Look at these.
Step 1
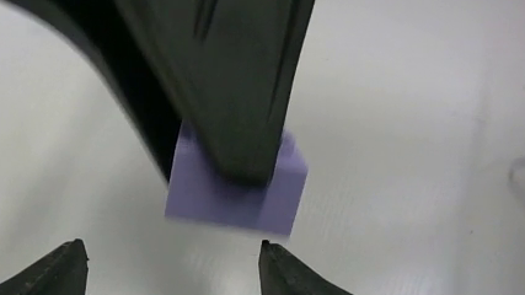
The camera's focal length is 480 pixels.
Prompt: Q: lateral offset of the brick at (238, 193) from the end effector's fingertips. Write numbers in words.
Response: Right seventeen millimetres

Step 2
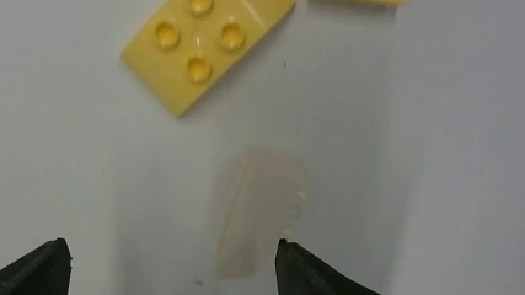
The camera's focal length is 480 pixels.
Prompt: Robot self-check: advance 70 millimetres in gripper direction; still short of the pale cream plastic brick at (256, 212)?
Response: No

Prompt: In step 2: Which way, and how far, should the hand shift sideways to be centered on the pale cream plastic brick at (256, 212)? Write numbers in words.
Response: Right thirty-four millimetres

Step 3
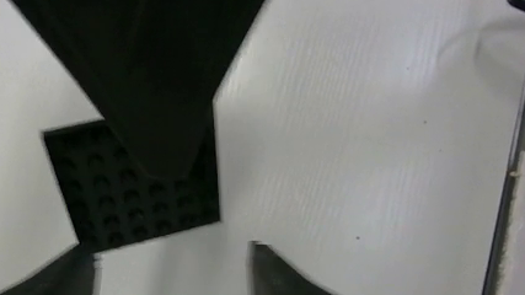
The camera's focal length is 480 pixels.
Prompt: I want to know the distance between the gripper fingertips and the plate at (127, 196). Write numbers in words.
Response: Twenty-four millimetres

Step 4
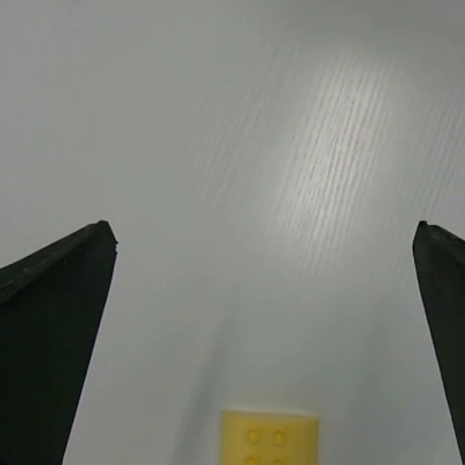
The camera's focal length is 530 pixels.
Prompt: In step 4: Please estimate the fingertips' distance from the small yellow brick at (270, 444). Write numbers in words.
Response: Two hundred twenty millimetres

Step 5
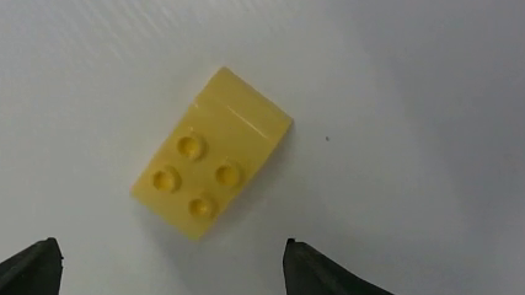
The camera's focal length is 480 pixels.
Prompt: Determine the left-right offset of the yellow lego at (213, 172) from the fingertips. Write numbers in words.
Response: Right fourteen millimetres

